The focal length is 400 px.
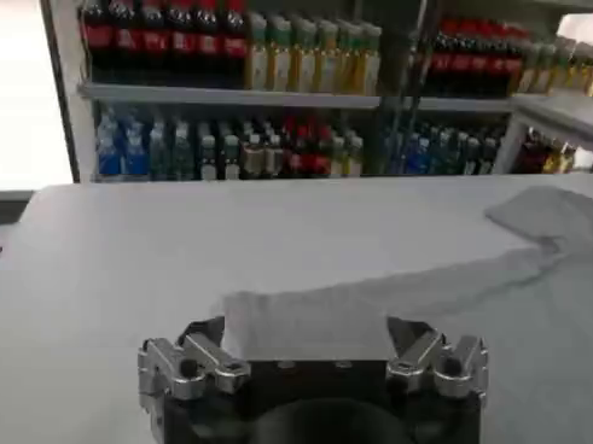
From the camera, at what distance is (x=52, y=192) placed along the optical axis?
16.23 inches

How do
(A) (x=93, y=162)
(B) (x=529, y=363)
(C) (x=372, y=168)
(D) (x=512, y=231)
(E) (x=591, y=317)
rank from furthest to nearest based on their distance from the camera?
(C) (x=372, y=168) → (A) (x=93, y=162) → (D) (x=512, y=231) → (E) (x=591, y=317) → (B) (x=529, y=363)

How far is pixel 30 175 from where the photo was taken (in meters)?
1.685

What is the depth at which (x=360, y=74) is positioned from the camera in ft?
4.112

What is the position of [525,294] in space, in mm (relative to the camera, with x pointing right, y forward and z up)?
(203, 356, -65)

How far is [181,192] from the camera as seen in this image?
1.457 ft

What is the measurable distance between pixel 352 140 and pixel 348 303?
111.2 centimetres

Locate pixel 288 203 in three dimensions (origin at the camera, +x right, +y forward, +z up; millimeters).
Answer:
(-10, 452, 21)

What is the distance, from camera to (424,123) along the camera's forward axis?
1.558 metres

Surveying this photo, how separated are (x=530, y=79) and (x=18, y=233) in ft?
5.378

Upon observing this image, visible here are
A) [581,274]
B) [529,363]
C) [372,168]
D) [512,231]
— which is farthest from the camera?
[372,168]

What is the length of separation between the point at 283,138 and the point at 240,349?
110.1 cm

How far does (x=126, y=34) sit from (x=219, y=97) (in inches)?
10.99

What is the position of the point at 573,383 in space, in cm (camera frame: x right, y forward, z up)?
(18.9, 27.5, -11.0)

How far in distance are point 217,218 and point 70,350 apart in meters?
0.189

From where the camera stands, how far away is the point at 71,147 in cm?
101.0

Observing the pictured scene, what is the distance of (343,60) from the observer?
4.015ft

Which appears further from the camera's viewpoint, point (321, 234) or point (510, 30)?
point (510, 30)

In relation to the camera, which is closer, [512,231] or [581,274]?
[581,274]

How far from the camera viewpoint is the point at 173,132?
1189mm

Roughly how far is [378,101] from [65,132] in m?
0.913

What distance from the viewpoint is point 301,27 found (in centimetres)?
116.0

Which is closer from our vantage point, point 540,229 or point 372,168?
point 540,229
